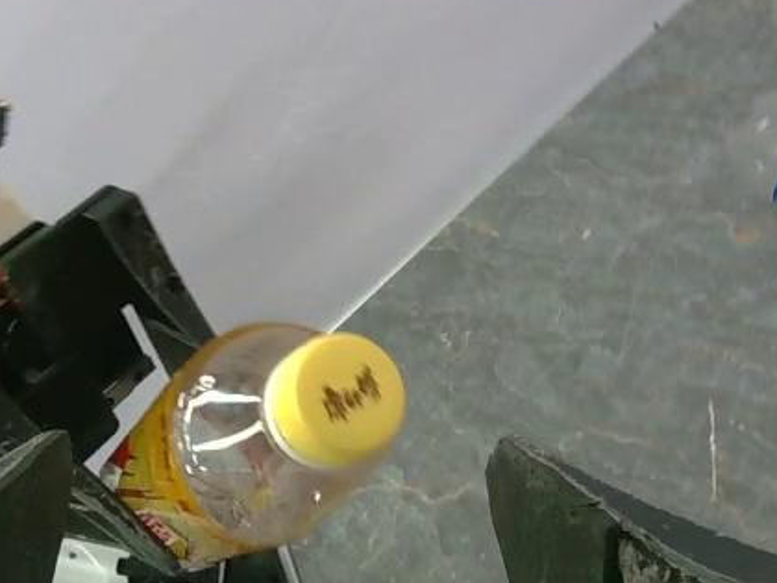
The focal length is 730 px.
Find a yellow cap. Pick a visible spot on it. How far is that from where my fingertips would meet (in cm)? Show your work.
Where the fingertips would meet: at (278, 449), depth ~ 14.9 cm
Yellow cap: at (335, 402), depth ~ 16.4 cm
Ahead = object depth - fingertip depth = 16.4 - 14.9 = 1.5 cm
Right of the fingertips ~ 1.3 cm
Down from the fingertips ~ -0.9 cm
Distance = sqrt(ahead**2 + right**2 + down**2) = sqrt(1.5**2 + 1.3**2 + (-0.9)**2) = 2.2 cm
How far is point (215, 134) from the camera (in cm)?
71.2
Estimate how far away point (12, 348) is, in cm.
29.0
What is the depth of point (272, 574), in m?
0.630
